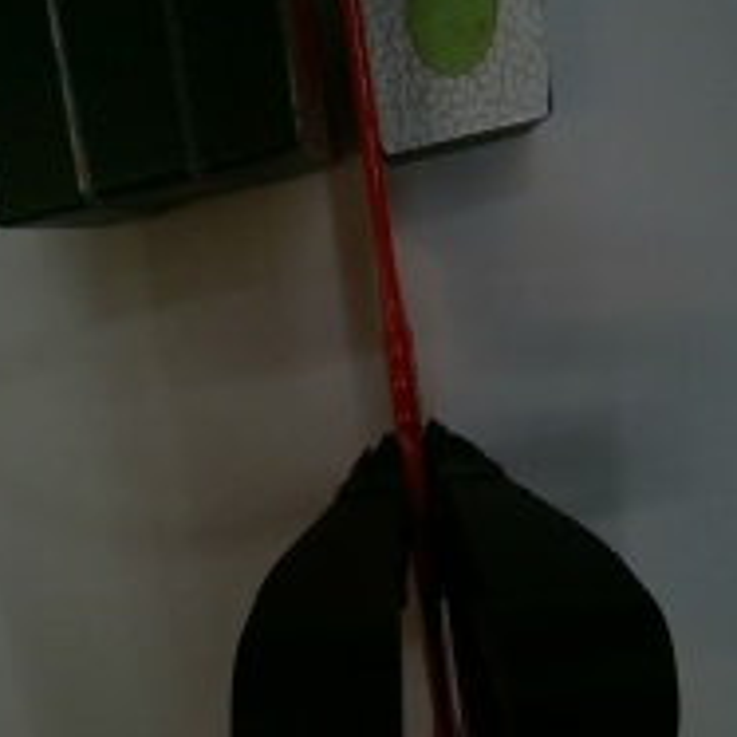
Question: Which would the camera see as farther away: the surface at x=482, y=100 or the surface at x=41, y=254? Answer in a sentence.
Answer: The surface at x=41, y=254 is deeper.

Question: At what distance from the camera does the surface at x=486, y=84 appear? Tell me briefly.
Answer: Close to 11.6 cm.

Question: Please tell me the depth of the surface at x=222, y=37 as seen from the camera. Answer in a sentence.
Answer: The camera is 11.6 cm from the surface at x=222, y=37.

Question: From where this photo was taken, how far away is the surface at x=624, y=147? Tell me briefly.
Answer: Depth: 14.5 cm.

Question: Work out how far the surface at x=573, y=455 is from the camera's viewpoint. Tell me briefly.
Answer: 15.5 cm or so.

